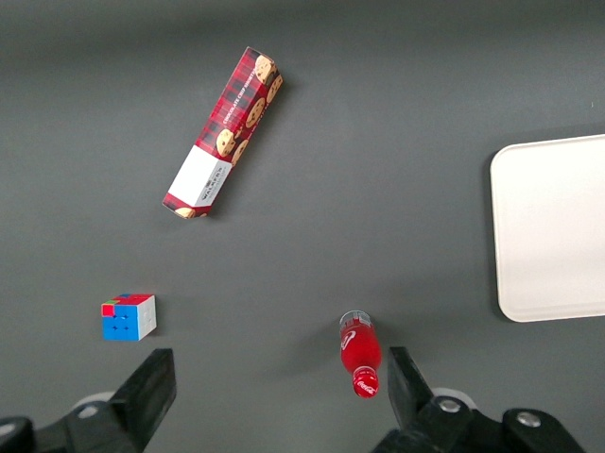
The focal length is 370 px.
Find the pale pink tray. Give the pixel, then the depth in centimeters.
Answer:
(553,227), 53.9 centimeters

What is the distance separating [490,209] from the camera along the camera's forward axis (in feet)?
1.783

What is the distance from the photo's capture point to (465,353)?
56.6 centimetres

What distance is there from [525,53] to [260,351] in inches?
23.40

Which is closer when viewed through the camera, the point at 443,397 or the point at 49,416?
the point at 443,397

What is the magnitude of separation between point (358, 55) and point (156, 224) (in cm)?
40.0

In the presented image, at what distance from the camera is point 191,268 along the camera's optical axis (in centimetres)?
57.8

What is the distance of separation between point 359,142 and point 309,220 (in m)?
0.138

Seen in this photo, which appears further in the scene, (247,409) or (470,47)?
(247,409)

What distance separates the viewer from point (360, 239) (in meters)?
0.559

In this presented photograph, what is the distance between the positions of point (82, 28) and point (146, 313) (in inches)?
17.48

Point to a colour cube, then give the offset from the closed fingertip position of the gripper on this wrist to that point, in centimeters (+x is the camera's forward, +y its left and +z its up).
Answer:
(128, 316), offset (38.1, 25.2, -7.5)

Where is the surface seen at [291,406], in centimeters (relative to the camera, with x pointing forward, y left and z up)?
(59.1, 2.2, -28.3)

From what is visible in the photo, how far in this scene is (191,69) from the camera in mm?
548

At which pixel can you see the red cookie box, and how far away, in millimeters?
[225, 132], 472 millimeters

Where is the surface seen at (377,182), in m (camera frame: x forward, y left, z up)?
(0.550, -0.108, 0.073)

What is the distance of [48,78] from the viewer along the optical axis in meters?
0.562

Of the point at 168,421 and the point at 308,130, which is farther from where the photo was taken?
the point at 168,421

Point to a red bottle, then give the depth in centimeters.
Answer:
[359, 355], 46.4 centimeters

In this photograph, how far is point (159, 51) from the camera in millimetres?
548

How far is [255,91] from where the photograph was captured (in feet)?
1.531
